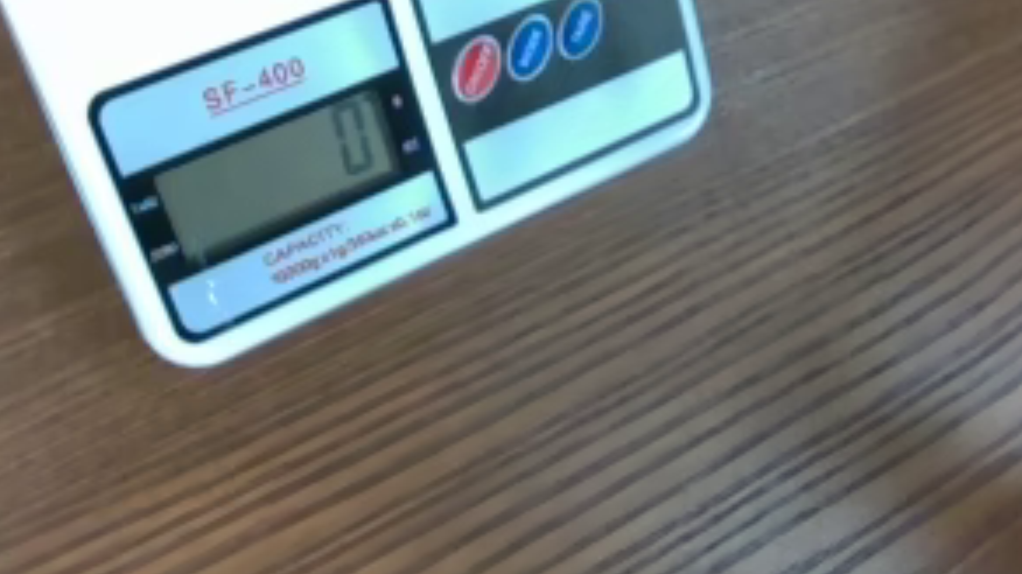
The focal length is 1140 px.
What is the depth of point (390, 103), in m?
0.249
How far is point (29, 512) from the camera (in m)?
0.242
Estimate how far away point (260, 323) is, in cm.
24.4
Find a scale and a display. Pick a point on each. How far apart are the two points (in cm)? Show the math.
Scale: pixel (344, 78), depth: about 24.3 cm
Display: pixel (267, 176), depth: about 23.9 cm
Gap across the image: about 2.6 cm
Depth gap = 24.3 - 23.9 = 0.4 cm
Distance = sqrt(gap across the image^2 + depth gap^2) = sqrt(2.6^2 + 0.4^2) = 2.6 cm
